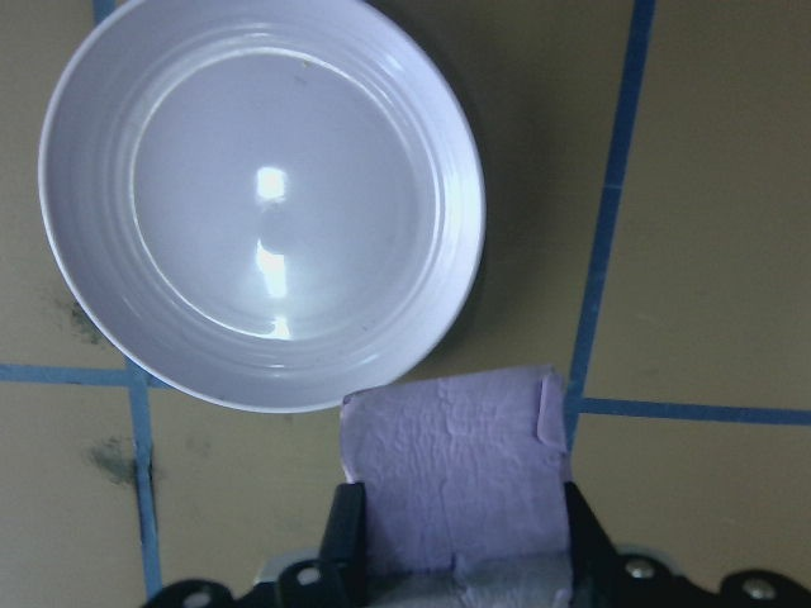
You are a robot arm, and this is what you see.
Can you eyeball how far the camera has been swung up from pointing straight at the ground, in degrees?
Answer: 19
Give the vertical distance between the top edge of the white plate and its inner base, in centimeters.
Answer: 2.3
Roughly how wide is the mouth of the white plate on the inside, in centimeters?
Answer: 18.9
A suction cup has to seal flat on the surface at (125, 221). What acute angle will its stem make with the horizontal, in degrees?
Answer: 63
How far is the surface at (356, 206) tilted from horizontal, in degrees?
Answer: 1
